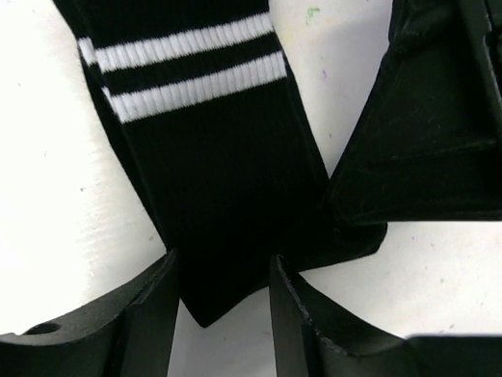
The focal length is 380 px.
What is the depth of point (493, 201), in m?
0.12
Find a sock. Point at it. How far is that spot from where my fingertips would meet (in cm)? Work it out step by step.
Where the fingertips would meet: at (224, 262), depth ~ 14.9 cm
Sock: at (190, 58), depth ~ 14.9 cm
Ahead = object depth - fingertip depth = 14.9 - 14.9 = 0.0 cm
Right of the fingertips ~ -1.4 cm
Down from the fingertips ~ -8.1 cm
Straight-line distance = sqrt(ahead**2 + right**2 + down**2) = sqrt(0.0**2 + (-1.4)**2 + (-8.1)**2) = 8.2 cm
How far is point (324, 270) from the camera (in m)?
0.19
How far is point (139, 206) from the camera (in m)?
0.16
